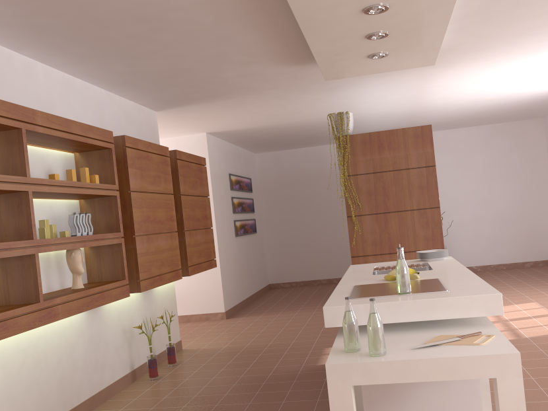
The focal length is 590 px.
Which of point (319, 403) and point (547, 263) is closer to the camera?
point (319, 403)

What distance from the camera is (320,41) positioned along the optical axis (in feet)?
12.6

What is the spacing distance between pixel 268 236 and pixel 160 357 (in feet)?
17.6

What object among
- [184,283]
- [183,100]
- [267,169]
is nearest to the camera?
[183,100]

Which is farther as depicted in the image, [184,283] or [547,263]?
[547,263]

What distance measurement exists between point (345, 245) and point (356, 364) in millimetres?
8235

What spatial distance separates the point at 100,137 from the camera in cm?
408

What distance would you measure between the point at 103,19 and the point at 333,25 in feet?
4.41

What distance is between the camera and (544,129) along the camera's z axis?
9842mm

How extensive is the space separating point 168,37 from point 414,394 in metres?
2.66

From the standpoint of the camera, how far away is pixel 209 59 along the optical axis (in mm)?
4474

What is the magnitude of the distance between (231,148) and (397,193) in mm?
3934

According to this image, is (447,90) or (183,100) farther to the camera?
(447,90)

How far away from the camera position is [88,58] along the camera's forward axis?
4.14 meters

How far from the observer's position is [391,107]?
7342 millimetres

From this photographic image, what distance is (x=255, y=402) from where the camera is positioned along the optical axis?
4.02 m

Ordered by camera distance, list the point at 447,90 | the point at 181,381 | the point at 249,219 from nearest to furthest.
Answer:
the point at 181,381 < the point at 447,90 < the point at 249,219

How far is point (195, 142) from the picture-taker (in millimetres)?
7870

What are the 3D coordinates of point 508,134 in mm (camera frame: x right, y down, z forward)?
(3986, -1209, 9952)

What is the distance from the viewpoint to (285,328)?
664 centimetres

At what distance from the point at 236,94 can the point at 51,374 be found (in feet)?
10.1

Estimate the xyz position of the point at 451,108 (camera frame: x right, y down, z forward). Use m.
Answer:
(2.39, -1.31, 7.87)

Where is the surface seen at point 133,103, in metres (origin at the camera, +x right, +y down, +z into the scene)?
(-1.33, -0.97, 5.61)
